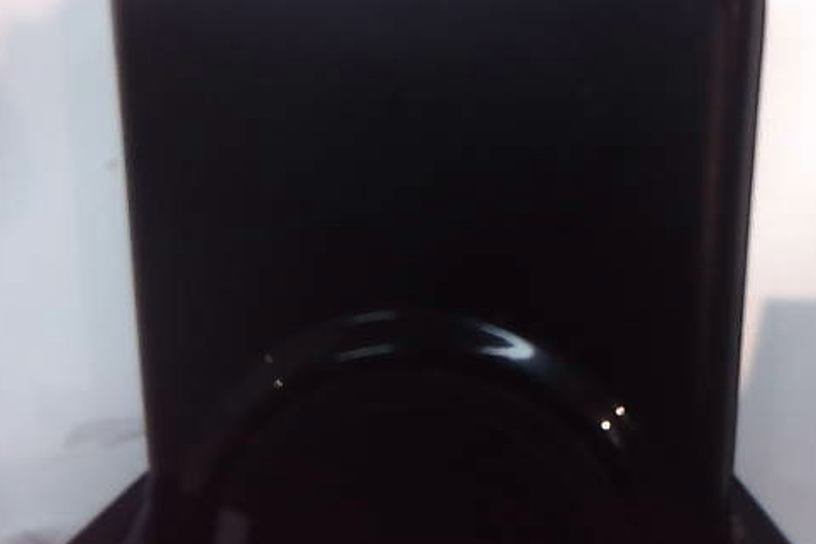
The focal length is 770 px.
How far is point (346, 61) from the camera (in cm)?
8.0
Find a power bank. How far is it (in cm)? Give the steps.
Location: (437, 155)
Edge pixels: (134, 260), (745, 260)
Span in pixels = 745 - 134 = 611 px
Actual span ~ 6.7 cm
Depth = focal length * actual span / span in pixels = 770 * 6.7 / 611 = 8.4 cm
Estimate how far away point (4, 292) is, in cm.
10.6
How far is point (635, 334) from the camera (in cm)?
8.3
